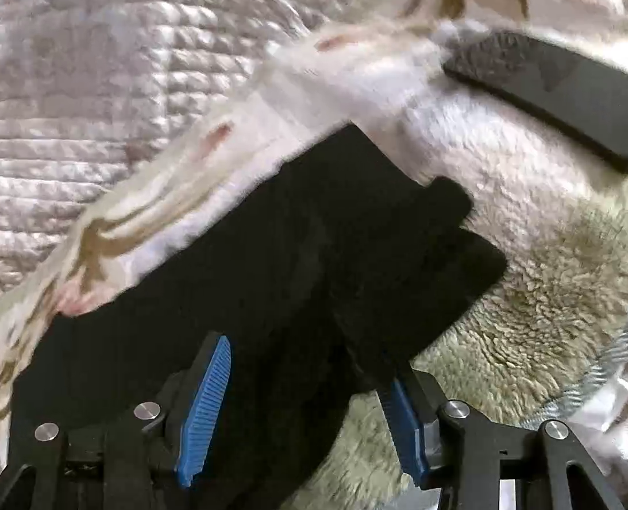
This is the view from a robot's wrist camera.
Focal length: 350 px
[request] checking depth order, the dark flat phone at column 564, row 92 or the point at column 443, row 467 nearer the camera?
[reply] The point at column 443, row 467 is the nearer one.
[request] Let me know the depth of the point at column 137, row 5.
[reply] Looks like 332 millimetres.
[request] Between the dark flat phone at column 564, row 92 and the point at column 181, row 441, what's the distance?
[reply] Looks like 231 millimetres.
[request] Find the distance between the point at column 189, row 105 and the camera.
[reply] Maybe 465 millimetres.
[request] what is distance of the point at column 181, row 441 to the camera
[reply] Close to 66 millimetres.
